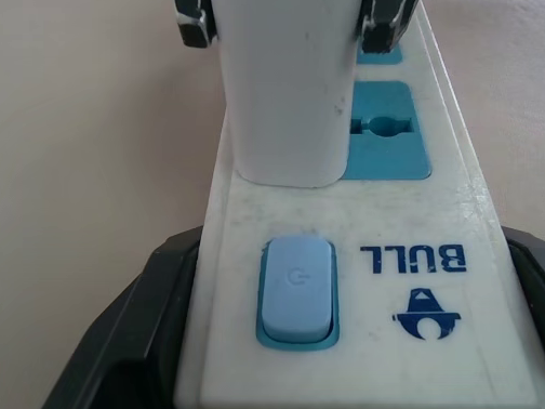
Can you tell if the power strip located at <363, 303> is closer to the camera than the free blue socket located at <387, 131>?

yep

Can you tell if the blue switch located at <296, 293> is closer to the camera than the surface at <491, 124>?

yep

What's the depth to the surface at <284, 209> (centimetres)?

8.4

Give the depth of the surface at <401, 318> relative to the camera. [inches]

2.7

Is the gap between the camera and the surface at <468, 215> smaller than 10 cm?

yep

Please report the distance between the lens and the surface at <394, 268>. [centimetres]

7.4

